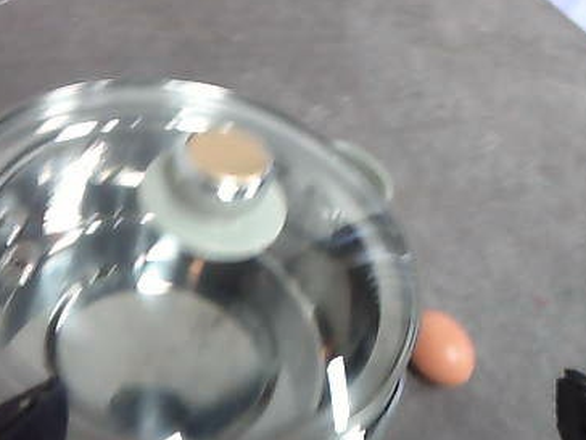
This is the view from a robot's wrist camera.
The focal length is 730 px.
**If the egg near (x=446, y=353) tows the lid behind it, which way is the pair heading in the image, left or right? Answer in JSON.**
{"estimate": "right"}

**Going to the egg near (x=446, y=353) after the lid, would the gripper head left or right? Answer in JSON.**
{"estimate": "right"}

